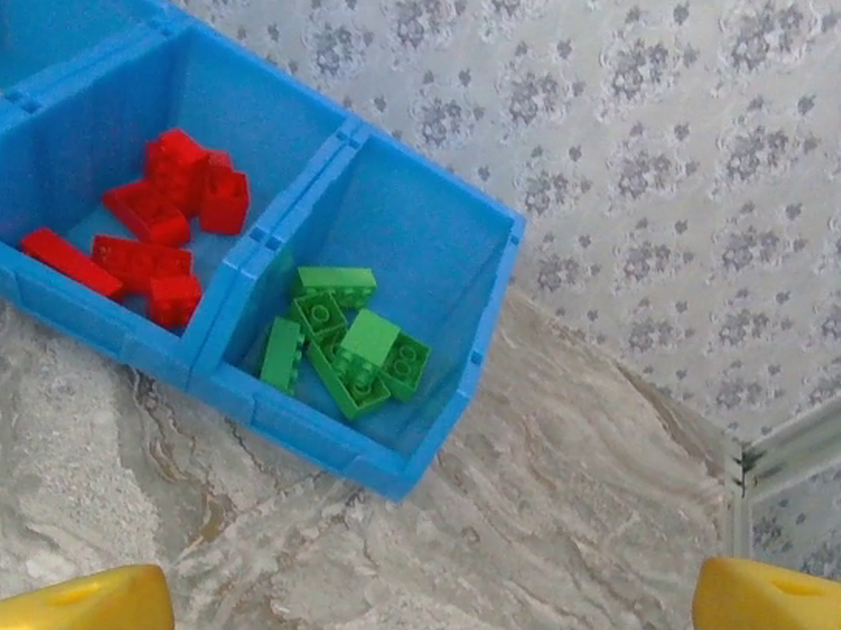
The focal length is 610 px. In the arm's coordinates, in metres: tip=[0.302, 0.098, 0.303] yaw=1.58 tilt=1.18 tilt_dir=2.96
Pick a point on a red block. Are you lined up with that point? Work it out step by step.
Red block: at (44, 245)
Spot straight below the gripper: below the picture
Error right in the picture ≈ -0.160 m
Error up in the picture ≈ 0.272 m
Picture right, in the arm's axes = (cos(yaw), sin(yaw)) = (cos(1.58), sin(1.58)) = (-0.009, 1.000)
Picture up, in the arm's axes = (-sin(yaw), cos(yaw)) = (-1.000, -0.009)
Move = error right · picture right + error up · picture up = -0.160 · (-0.009, 1.000) + 0.272 · (-1.000, -0.009) = (-0.271, -0.162) m
New position = tip + move = (0.302, 0.098) + (-0.271, -0.162) = (0.031, -0.064) m
Distance to move = √((-0.271)² + (-0.162)²) = 0.316 m
Lined up (within 0.02 m)? 0.316 ≥ 0.02, so no
